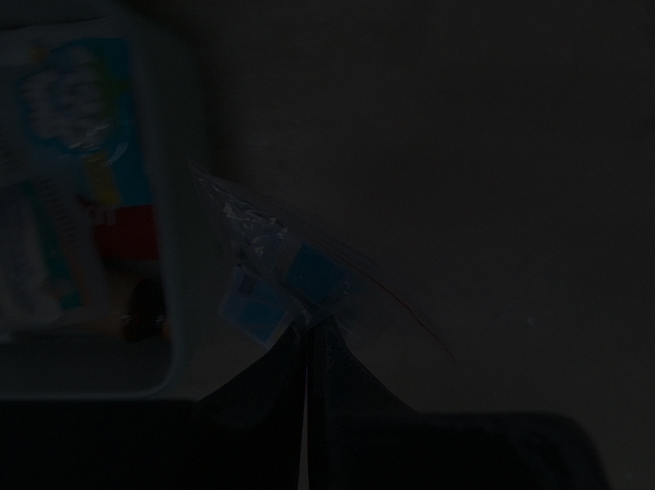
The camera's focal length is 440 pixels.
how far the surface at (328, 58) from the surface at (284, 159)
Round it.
7 cm.
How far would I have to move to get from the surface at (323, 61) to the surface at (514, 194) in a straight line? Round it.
15 cm.
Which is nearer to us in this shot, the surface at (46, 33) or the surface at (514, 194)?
The surface at (46, 33).
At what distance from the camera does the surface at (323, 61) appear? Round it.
28 cm.
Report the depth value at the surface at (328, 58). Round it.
28 cm.
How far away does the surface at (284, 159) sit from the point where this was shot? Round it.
30 cm.
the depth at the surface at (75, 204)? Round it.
26 cm.
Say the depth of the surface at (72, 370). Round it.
29 cm.
